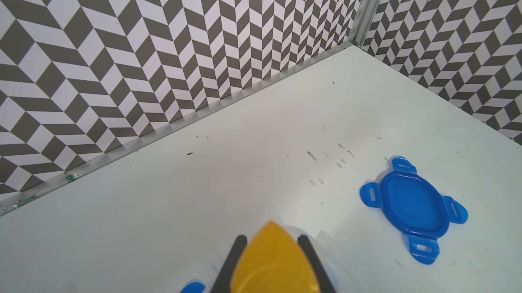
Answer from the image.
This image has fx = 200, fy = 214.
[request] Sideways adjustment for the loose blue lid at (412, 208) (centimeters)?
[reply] Right: 19 cm.
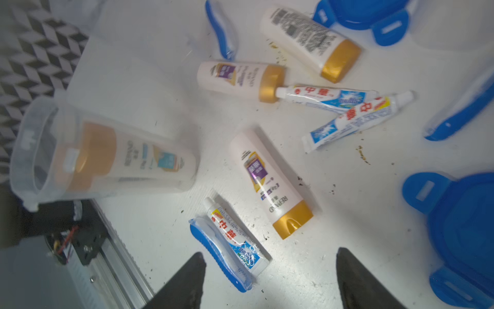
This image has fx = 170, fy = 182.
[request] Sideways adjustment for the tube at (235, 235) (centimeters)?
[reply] Left: 3 cm.
